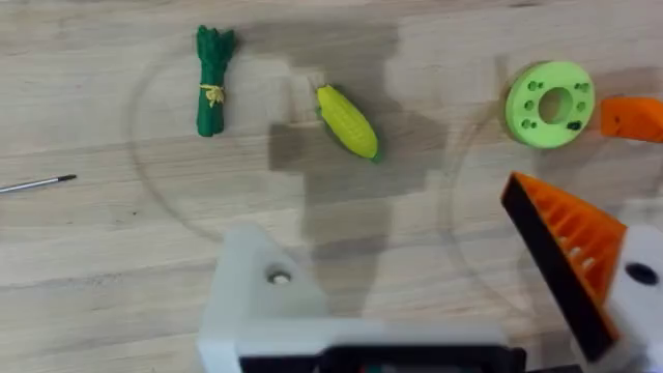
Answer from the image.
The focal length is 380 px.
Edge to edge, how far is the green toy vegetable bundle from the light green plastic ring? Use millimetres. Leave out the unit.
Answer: 286
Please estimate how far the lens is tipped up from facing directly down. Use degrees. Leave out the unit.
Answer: 10
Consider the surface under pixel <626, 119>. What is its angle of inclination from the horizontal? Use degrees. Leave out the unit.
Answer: 83
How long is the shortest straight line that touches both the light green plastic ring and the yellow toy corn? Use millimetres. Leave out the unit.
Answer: 144
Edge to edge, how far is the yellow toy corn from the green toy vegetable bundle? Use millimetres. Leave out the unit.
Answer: 89
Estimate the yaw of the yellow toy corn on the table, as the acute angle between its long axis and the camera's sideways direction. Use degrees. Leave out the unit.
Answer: 45
